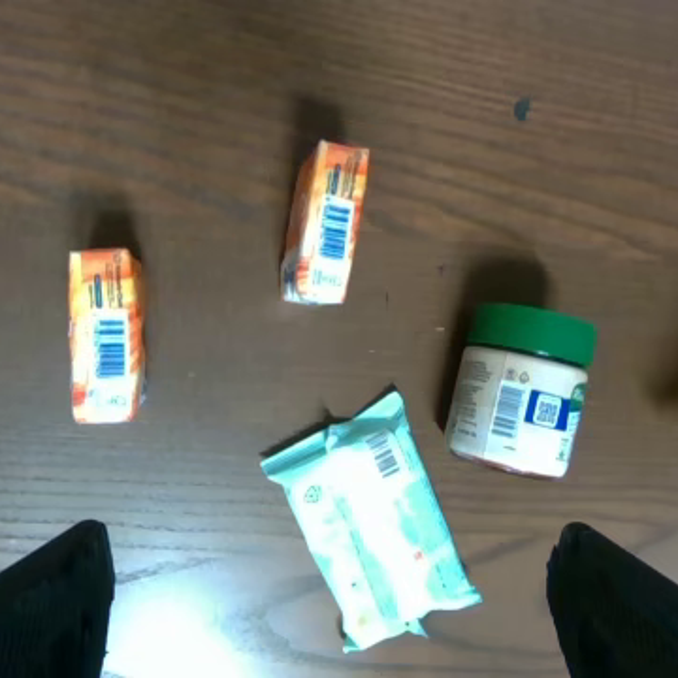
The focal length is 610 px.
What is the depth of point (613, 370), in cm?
39.7
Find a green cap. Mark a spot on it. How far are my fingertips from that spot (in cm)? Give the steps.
Where the fingertips would meet: at (320, 556), depth ≈ 9.5 cm
Green cap: at (516, 328), depth ≈ 31.2 cm
Ahead = object depth - fingertip depth = 31.2 - 9.5 = 21.7 cm
Right of the fingertips ≈ 9.8 cm
Down from the fingertips ≈ -3.9 cm
Straight-line distance = √(ahead² + right² + down²) = √(21.7² + 9.8² + (-3.9)²) = 24.1 cm
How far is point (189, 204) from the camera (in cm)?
31.8
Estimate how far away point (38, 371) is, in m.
0.30
